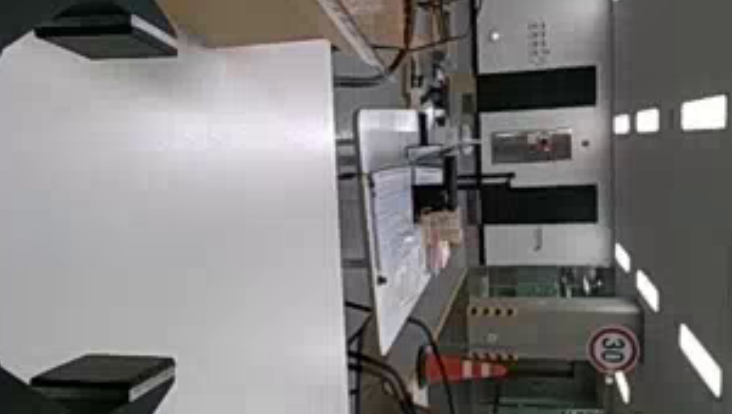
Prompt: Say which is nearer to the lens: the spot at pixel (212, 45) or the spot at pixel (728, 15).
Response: The spot at pixel (212, 45).

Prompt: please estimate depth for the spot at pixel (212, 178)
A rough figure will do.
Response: 0.5 m.

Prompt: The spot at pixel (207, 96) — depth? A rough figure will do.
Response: 0.5 m.

